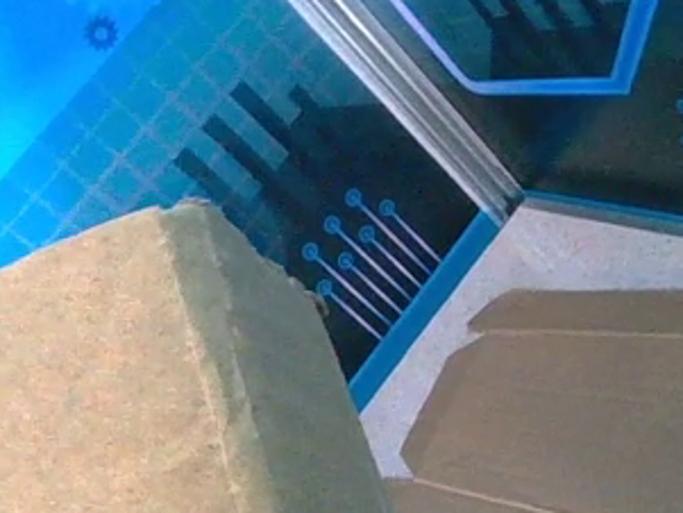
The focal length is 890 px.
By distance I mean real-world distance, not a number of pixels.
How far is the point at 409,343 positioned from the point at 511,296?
0.135m

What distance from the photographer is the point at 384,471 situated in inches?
32.47

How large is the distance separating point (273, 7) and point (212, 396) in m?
0.814

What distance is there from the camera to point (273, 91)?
0.884 m

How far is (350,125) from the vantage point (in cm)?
92.7

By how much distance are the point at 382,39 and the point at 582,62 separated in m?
0.250

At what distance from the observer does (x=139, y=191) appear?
84.2cm

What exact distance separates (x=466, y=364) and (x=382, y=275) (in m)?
0.171

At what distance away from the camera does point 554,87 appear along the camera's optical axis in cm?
76.0

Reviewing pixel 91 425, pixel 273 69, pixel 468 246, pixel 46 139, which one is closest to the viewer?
pixel 91 425

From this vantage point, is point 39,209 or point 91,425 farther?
point 39,209

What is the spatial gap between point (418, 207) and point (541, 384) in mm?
293

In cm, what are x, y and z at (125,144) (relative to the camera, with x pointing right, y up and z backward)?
(-19.9, 10.4, -83.0)

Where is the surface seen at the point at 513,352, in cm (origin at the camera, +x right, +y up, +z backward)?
(15.7, -8.8, -80.3)

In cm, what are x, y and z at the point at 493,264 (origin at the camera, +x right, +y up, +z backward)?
(15.8, -0.8, -92.1)

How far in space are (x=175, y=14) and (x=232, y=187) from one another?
0.558ft

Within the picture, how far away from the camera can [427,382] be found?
2.848 feet

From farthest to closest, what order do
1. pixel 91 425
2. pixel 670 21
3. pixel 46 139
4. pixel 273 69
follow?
pixel 273 69 → pixel 46 139 → pixel 670 21 → pixel 91 425

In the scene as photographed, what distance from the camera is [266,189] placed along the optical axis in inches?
35.31

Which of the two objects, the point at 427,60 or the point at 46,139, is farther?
the point at 427,60

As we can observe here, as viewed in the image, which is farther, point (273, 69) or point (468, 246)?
point (468, 246)

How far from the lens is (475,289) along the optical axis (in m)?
0.916

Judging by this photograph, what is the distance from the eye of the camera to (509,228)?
0.943 metres
